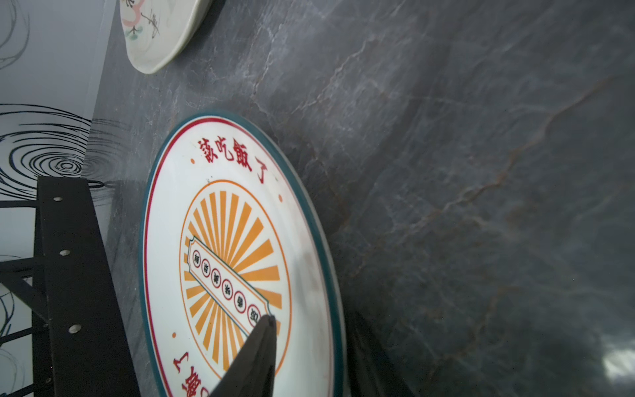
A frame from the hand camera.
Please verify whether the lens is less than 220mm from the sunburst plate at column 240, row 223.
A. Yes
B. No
A.

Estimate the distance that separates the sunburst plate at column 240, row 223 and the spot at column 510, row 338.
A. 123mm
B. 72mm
A.

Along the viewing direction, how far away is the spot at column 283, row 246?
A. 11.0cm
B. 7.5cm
A.

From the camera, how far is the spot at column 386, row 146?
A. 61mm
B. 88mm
B.

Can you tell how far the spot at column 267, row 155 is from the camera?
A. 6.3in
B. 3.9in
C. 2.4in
B.

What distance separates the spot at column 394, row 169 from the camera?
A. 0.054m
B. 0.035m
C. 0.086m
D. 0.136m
C.

